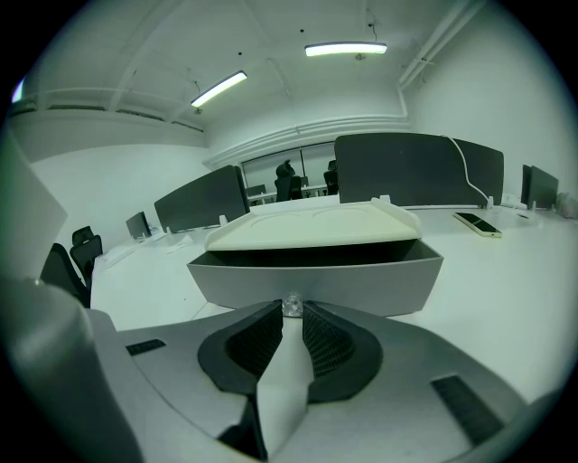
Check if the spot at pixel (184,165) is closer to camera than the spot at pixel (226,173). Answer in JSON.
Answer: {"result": false}
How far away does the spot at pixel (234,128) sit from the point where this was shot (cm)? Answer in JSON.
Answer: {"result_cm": 291}
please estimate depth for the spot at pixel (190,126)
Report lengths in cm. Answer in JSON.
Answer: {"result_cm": 257}
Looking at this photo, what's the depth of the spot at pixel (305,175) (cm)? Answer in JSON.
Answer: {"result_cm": 336}
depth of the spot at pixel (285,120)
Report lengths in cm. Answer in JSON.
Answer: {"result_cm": 264}
